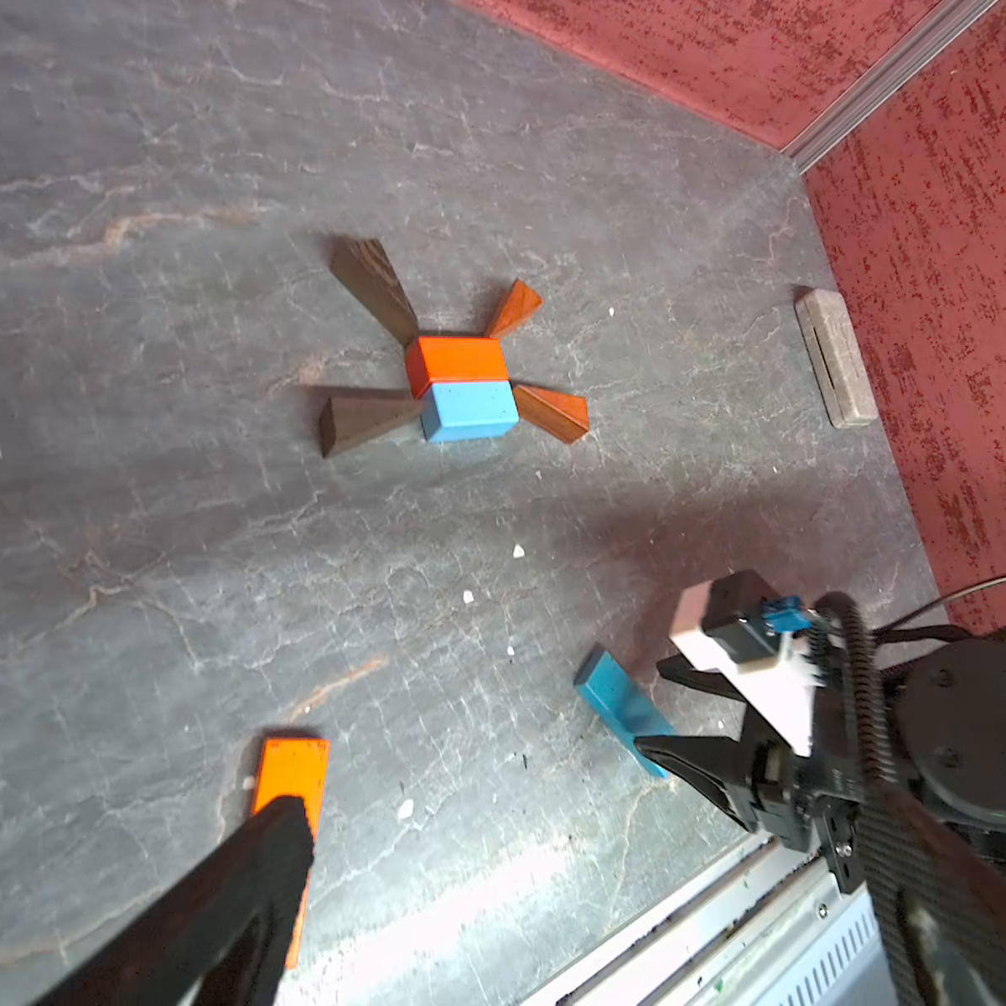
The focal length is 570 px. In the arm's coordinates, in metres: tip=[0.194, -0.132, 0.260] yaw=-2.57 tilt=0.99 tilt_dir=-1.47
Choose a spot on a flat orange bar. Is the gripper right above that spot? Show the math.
Flat orange bar: pixel (292, 776)
Where the gripper would land: (312, 764)
Offset right in the image ≈ -0.008 m
Offset up in the image ≈ -0.005 m
Image right, in the arm's axes = (cos(yaw), sin(yaw)) = (cos(-2.57), sin(-2.57)) = (-0.841, -0.541)
Image up, in the arm's axes = (-sin(yaw), cos(yaw)) = (0.541, -0.841)
Move = offset right · image right + offset up · image up = -0.008 · (-0.841, -0.541) + (-0.005) · (0.541, -0.841) = (0.004, 0.009) m
New position = tip + move = (0.194, -0.132) + (0.004, 0.009) = (0.198, -0.123) m
Distance to move = √(0.004² + 0.009²) = 0.010 m
Lined up (within 0.02 m)? 0.010 < 0.02, so yes
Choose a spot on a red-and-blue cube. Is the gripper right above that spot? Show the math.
Red-and-blue cube: pixel (463, 387)
Where the gripper would land: (312, 764)
Offset right in the image ≈ 0.056 m
Offset up in the image ≈ 0.210 m
Image right, in the arm's axes = (cos(yaw), sin(yaw)) = (cos(-2.57), sin(-2.57)) = (-0.841, -0.541)
Image up, in the arm's axes = (-sin(yaw), cos(yaw)) = (0.541, -0.841)
Move = offset right · image right + offset up · image up = 0.056 · (-0.841, -0.541) + 0.210 · (0.541, -0.841) = (0.067, -0.207) m
New position = tip + move = (0.194, -0.132) + (0.067, -0.207) = (0.261, -0.339) m
Distance to move = √(0.067² + (-0.207)²) = 0.218 m
Lined up (within 0.02 m)? 0.218 ≥ 0.02, so no
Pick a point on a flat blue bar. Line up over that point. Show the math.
Flat blue bar: pixel (618, 706)
Where the gripper would land: (312, 764)
Offset right in the image ≈ 0.191 m
Offset up in the image ≈ 0.029 m
Image right, in the arm's axes = (cos(yaw), sin(yaw)) = (cos(-2.57), sin(-2.57)) = (-0.841, -0.541)
Image up, in the arm's axes = (-sin(yaw), cos(yaw)) = (0.541, -0.841)
Move = offset right · image right + offset up · image up = 0.191 · (-0.841, -0.541) + 0.029 · (0.541, -0.841) = (-0.145, -0.128) m
New position = tip + move = (0.194, -0.132) + (-0.145, -0.128) = (0.049, -0.260) m
Distance to move = √((-0.145)² + (-0.128)²) = 0.193 m
Lined up to begin with (within 0.02 m)? 0.193 ≥ 0.02, so no
